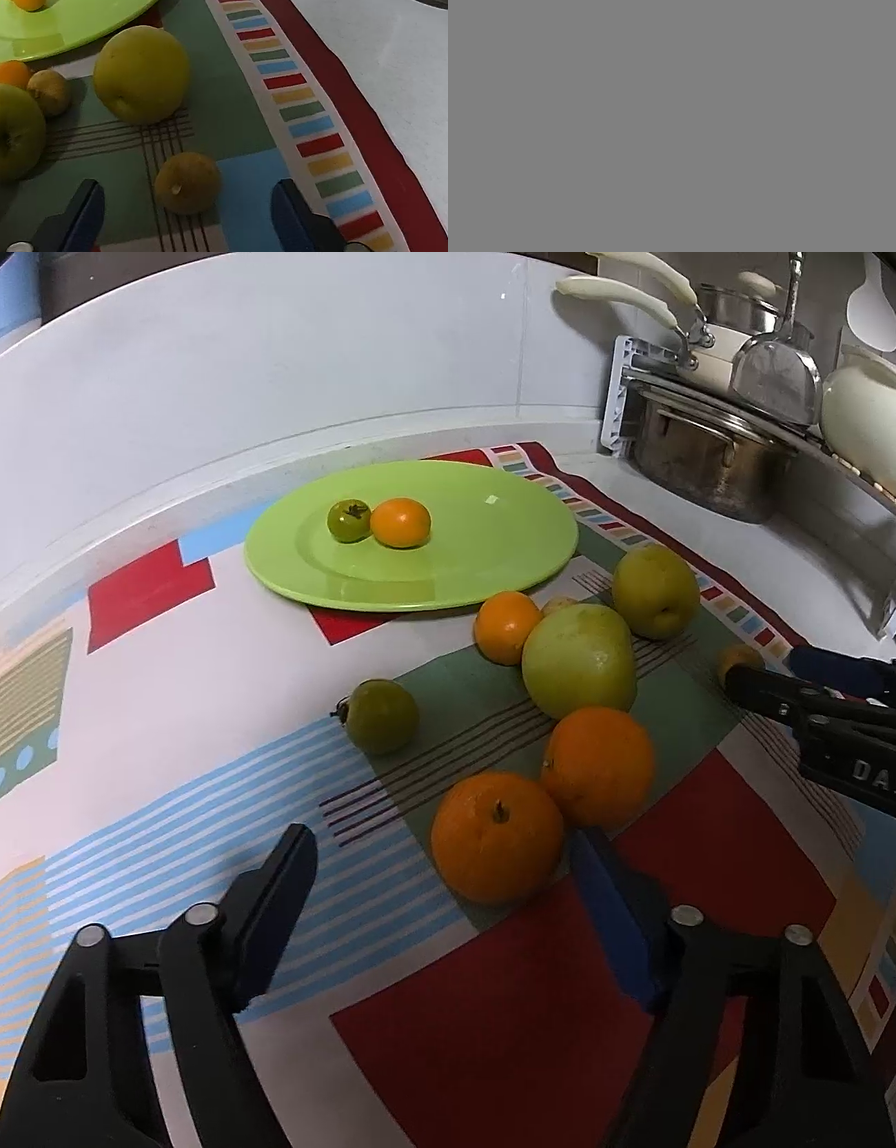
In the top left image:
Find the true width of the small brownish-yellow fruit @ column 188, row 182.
Around 2.8 centimetres.
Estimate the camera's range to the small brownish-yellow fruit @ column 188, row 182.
Around 13.2 centimetres.
